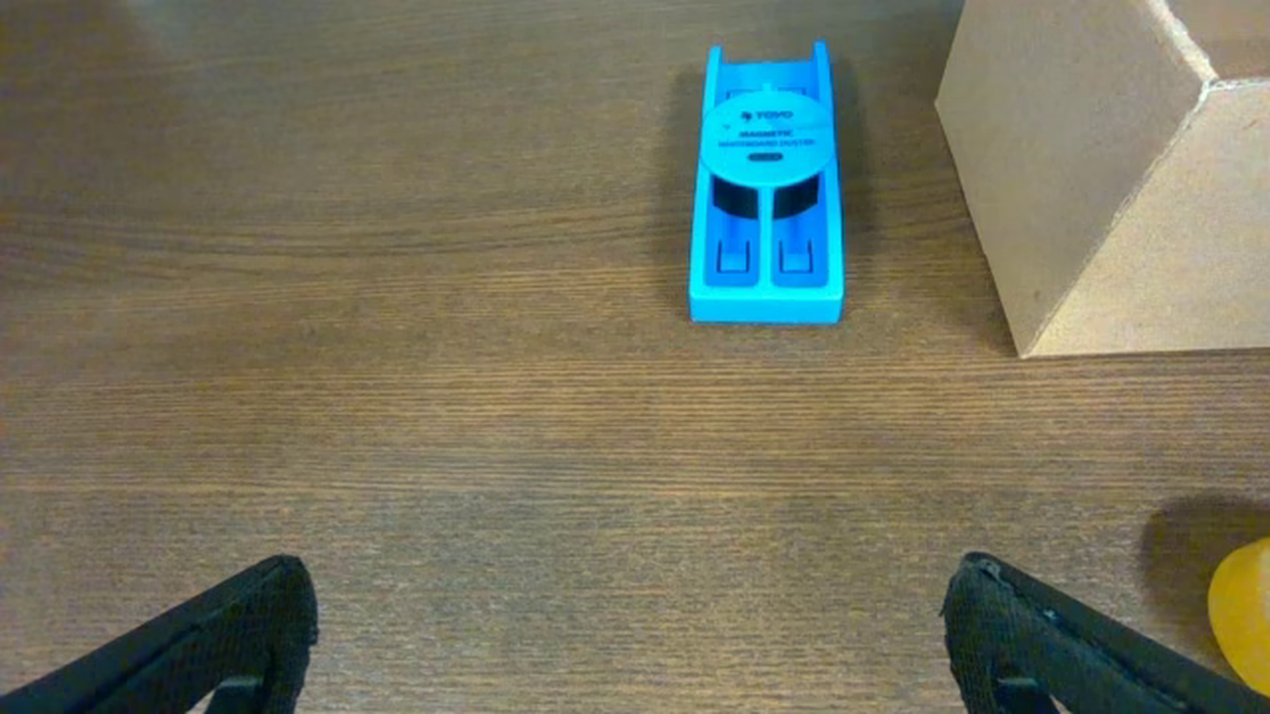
Question: To pick up the smooth blue plastic case, how wide is it across? Round it. Tell me briefly.
Answer: Maybe 5 cm.

